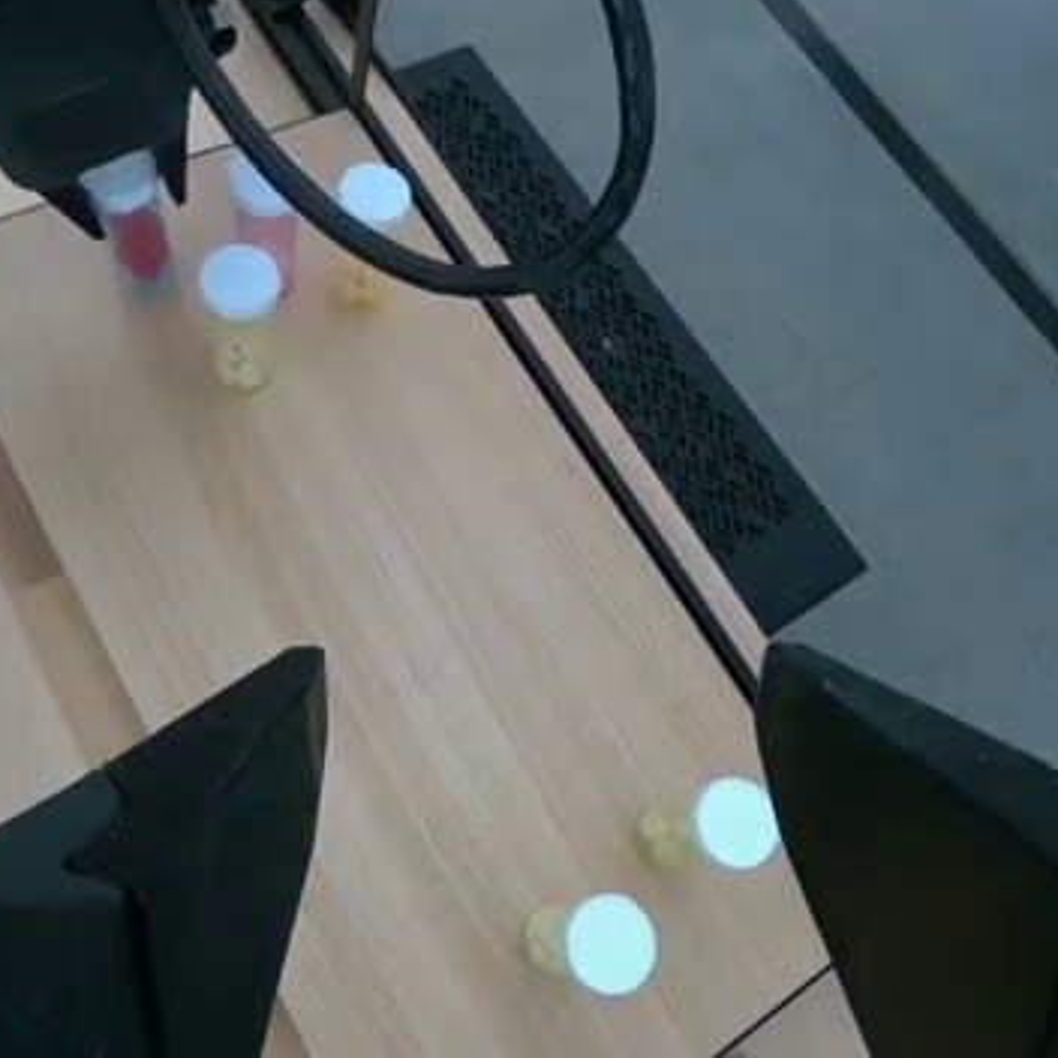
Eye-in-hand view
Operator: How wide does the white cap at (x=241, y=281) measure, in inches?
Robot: 1.1 in
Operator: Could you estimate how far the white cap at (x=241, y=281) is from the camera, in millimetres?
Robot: 329 mm
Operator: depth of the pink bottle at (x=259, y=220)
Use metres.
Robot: 0.352 m
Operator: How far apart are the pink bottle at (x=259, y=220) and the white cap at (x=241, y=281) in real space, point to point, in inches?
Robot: 1.4 in
